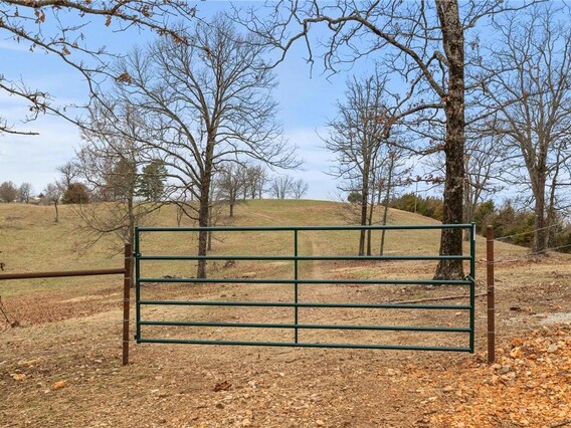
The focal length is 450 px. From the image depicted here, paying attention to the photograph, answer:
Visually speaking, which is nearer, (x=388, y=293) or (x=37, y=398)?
(x=37, y=398)

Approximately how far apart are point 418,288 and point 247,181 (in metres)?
10.9

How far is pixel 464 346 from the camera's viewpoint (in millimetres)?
5115

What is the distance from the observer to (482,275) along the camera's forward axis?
41.1ft

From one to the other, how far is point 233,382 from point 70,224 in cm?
4297

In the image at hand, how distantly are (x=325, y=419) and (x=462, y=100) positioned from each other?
7180 mm

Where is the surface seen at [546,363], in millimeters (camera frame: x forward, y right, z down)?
(4058, 2347, 1343)

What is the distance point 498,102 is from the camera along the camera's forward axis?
10.4 meters

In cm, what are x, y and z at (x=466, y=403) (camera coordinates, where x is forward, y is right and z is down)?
(357, 143, 150)

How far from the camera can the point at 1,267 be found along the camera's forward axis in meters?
5.55

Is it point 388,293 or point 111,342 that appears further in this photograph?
point 388,293

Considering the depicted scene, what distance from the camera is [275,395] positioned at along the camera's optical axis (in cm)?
396

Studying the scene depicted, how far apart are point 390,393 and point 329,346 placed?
0.91m

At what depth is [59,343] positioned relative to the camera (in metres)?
6.33

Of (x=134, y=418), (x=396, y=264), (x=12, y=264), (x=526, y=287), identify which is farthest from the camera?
(x=12, y=264)

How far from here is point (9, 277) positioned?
4475 mm

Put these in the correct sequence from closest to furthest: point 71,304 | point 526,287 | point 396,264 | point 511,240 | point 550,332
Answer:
point 550,332 < point 526,287 < point 71,304 < point 396,264 < point 511,240

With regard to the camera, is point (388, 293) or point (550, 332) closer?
point (550, 332)

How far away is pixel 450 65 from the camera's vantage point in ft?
28.6

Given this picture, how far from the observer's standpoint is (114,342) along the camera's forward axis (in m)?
6.07

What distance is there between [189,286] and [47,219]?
1276 inches

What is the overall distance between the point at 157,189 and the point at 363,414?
1373 centimetres

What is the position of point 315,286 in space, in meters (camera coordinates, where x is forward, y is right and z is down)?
(13.77, 0.90, 2.22)
